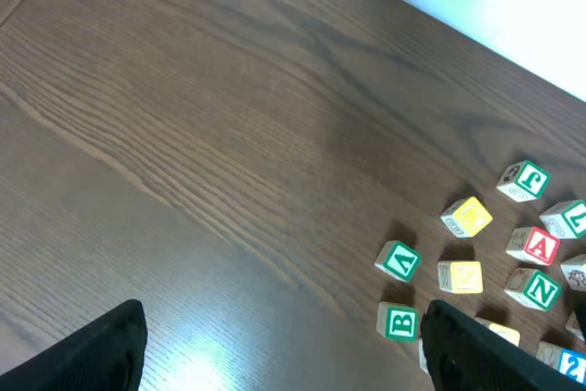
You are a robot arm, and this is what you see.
Fingertips to the yellow block at pixel (472, 216), what's the distance?
About 12.6 inches from the yellow block at pixel (472, 216).
How far does the green-edged cube at pixel (398, 261) sit to either side of the jaws?
4.5 inches to the right or so.
Estimate how far from the lens the green-edged cube at pixel (398, 261) is.
That's 13.6 inches.
